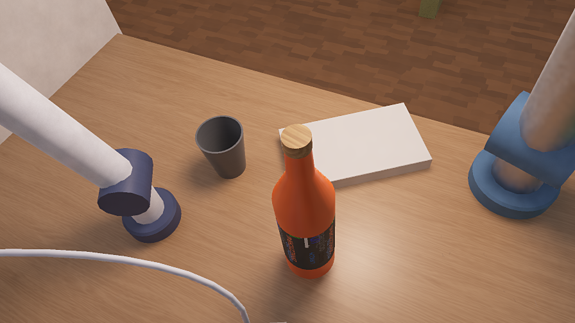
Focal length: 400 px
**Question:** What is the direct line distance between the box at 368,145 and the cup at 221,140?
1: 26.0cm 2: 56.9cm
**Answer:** 1

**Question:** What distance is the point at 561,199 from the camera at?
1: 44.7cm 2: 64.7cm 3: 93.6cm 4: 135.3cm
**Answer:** 2

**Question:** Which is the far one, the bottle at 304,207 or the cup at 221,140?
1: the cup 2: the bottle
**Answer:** 1

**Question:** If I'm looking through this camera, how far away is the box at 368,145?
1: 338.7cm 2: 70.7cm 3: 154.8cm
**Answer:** 2

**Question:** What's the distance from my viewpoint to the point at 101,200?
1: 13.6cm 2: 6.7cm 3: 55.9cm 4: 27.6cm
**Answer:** 3

